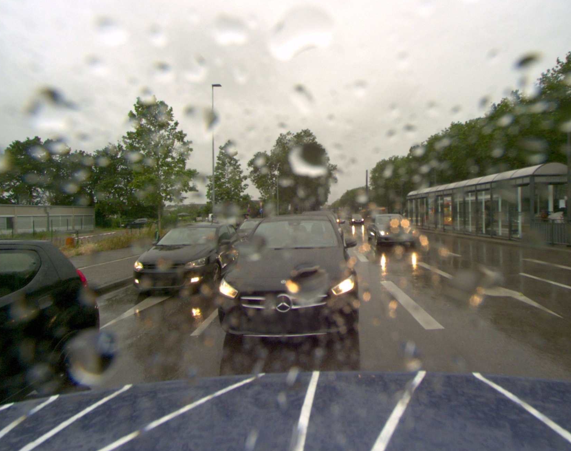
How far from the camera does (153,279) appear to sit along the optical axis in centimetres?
630

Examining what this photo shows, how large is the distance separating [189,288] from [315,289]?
3.57m

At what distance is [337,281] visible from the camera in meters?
3.70

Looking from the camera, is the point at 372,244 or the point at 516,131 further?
the point at 516,131

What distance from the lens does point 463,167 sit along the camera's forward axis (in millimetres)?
48237

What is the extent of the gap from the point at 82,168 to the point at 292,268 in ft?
225

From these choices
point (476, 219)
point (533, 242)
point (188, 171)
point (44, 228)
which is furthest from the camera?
point (44, 228)

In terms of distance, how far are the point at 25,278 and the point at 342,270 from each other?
10.5ft

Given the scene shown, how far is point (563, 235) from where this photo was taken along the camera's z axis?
963 centimetres

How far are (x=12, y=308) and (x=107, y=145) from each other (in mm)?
69052

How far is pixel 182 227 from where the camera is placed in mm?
22329

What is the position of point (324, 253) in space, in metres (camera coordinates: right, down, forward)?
(0.74, 0.52, 5.73)

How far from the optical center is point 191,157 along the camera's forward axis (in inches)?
805

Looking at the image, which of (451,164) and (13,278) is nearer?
(13,278)

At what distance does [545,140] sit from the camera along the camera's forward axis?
29960mm

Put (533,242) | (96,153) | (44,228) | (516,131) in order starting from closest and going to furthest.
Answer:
1. (533,242)
2. (516,131)
3. (44,228)
4. (96,153)

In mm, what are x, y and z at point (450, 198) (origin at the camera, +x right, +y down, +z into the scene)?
(10256, -1651, 18268)

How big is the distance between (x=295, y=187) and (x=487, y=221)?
147 ft

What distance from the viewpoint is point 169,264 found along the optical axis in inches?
250

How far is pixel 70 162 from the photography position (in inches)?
2377

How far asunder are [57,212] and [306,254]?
2253 inches

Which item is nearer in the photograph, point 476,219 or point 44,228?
point 476,219

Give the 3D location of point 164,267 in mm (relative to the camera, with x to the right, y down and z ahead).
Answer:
(-2286, 804, 6377)
